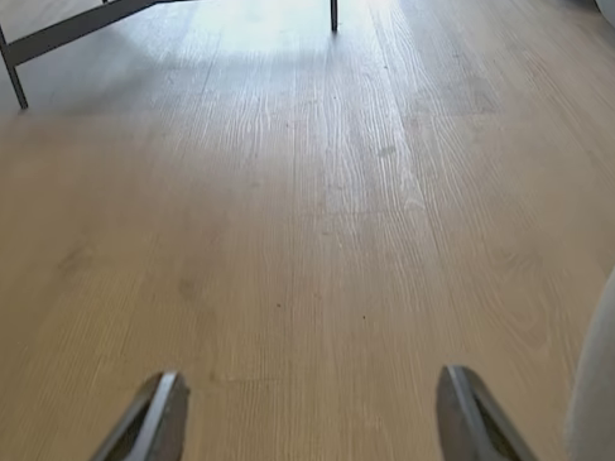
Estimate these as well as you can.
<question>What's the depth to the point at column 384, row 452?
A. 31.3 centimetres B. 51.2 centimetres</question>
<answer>B</answer>
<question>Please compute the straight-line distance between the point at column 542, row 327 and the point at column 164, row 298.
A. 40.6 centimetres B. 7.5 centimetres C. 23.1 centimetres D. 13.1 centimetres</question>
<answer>A</answer>
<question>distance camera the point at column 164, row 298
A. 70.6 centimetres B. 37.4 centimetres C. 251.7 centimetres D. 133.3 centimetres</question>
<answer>A</answer>
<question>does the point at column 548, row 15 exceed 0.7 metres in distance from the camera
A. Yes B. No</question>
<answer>A</answer>
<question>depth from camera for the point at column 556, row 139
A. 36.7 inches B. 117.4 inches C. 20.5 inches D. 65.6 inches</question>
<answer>A</answer>
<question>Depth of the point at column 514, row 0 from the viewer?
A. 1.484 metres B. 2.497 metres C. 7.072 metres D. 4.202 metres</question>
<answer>A</answer>
